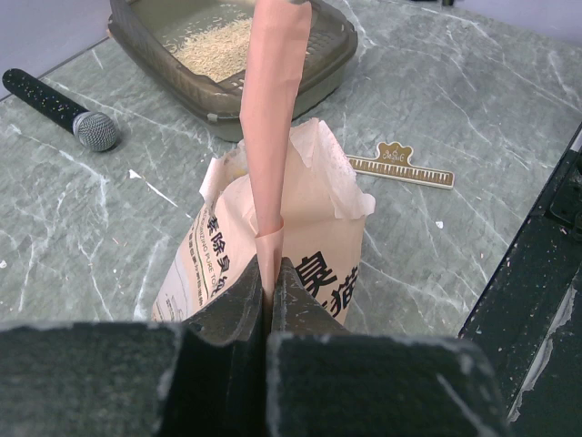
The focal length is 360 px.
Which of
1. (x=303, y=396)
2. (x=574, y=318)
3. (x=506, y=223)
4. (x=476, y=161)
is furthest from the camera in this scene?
(x=476, y=161)

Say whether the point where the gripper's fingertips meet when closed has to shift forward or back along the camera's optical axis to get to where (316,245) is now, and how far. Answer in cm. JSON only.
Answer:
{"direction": "forward", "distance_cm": 3.9}

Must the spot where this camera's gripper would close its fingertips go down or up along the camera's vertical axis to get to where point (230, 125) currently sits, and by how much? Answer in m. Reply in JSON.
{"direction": "up", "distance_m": 0.133}

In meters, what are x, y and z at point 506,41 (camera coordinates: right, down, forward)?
(0.354, -0.292, 0.573)

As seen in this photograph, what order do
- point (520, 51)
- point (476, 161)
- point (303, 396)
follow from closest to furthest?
1. point (303, 396)
2. point (476, 161)
3. point (520, 51)

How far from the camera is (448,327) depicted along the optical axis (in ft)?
1.138

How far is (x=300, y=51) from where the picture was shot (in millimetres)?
101

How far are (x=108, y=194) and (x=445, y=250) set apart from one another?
0.411 m

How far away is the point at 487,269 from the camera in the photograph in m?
0.376

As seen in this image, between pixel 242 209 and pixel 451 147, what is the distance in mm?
382

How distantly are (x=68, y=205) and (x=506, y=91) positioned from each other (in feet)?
2.036

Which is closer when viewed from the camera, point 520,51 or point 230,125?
point 230,125

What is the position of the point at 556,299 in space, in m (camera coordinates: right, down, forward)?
(0.267, 0.079, 0.353)

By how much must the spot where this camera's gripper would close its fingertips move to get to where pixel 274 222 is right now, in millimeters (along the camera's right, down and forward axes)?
(1, -17, -35)

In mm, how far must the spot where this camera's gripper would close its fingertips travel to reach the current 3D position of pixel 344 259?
64

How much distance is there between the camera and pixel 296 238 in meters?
0.178

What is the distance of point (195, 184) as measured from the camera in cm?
45.2

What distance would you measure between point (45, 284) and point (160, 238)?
0.433ft

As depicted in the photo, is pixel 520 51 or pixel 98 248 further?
pixel 520 51

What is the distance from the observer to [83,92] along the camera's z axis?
556 millimetres

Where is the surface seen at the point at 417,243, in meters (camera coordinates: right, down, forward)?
(0.142, 0.025, 0.394)

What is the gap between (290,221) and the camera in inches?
6.79

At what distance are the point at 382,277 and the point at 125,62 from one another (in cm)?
54.0

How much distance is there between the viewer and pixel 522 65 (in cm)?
54.2

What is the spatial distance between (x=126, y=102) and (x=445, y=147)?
466 millimetres

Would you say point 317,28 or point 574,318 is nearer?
point 574,318

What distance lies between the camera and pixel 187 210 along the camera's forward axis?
0.431 m
